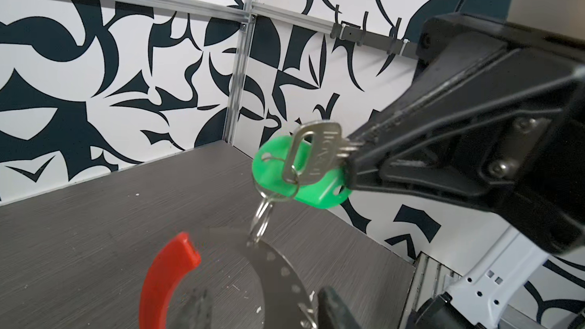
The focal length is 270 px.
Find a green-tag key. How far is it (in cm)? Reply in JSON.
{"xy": [320, 155], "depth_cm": 9.5}
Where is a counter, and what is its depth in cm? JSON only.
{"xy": [15, 274], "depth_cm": 43.6}
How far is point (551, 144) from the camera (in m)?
0.107
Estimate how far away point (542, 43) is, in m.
0.102
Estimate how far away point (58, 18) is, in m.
0.517
